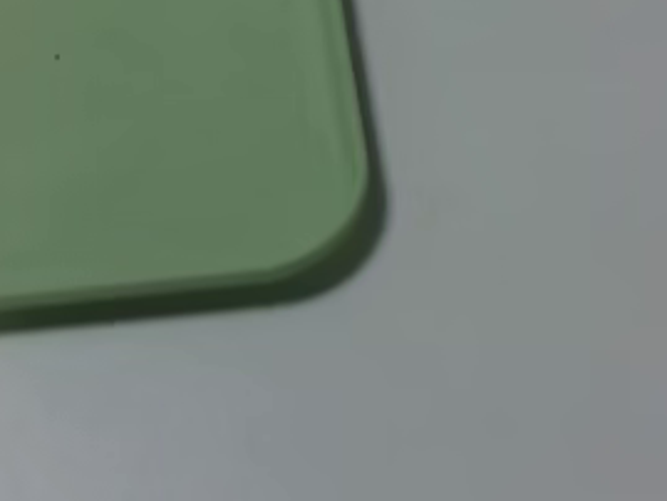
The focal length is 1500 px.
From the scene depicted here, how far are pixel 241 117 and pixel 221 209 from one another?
0.032m

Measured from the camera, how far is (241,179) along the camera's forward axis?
0.416 m

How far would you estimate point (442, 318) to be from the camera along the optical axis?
39.7 centimetres

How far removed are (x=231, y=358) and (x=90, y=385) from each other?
37mm

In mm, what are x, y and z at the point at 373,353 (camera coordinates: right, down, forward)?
(10, 27, 392)

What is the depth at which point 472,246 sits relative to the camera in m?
0.409

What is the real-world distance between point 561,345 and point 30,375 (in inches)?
5.42

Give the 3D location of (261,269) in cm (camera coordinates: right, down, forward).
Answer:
(-1.9, 0.5, 39.5)

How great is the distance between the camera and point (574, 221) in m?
0.413

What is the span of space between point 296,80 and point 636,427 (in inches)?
5.42

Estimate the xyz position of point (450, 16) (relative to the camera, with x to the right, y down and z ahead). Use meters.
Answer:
(0.035, -0.071, 0.452)

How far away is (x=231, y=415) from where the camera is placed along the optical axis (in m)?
0.383

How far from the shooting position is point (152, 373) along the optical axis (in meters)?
0.389

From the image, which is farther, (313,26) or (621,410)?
(313,26)

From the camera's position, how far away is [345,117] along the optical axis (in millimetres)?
424

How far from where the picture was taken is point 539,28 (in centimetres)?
44.9

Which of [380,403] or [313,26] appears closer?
[380,403]

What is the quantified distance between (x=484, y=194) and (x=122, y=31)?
0.119 meters

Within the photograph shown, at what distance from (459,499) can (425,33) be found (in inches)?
5.80

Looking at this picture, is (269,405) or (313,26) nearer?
(269,405)

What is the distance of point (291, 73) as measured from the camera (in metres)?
0.436
